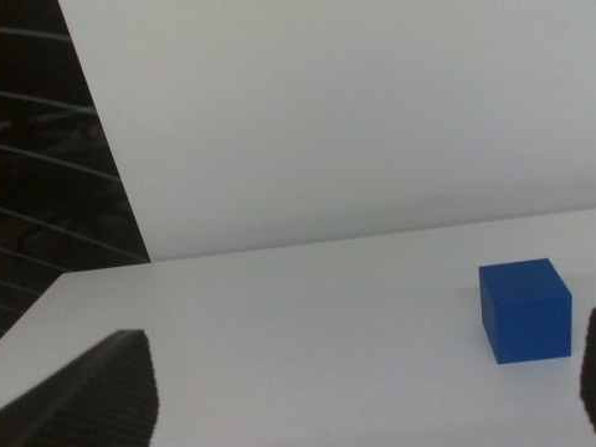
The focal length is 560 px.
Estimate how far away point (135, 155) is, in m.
0.610
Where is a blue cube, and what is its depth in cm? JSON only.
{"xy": [525, 297], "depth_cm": 37.1}
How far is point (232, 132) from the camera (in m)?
0.598
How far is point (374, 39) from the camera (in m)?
0.555
